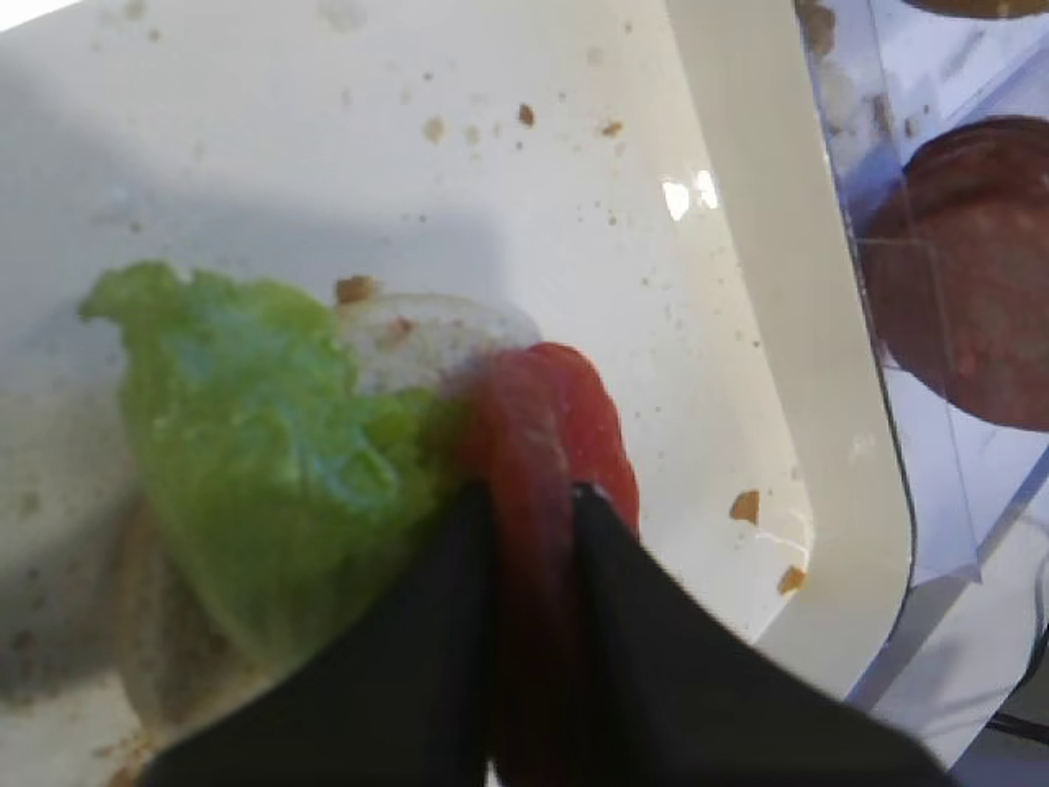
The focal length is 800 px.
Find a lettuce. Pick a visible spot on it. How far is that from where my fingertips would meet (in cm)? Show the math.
Where the fingertips would meet: pixel (533, 541), depth: about 12.1 cm
Lettuce: pixel (263, 445), depth: about 10.3 cm
Forward = object depth - fingertip depth = 10.3 - 12.1 = -1.8 cm
Right of the fingertips: about -3.5 cm
Down from the fingertips: about -1.7 cm
Straight-line distance = sqrt(forward^2 + right^2 + down^2) = sqrt((-1.8)^2 + (-3.5)^2 + (-1.7)^2) = 4.3 cm
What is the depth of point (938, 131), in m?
0.25
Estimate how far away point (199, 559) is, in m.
0.10
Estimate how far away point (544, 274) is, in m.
0.16
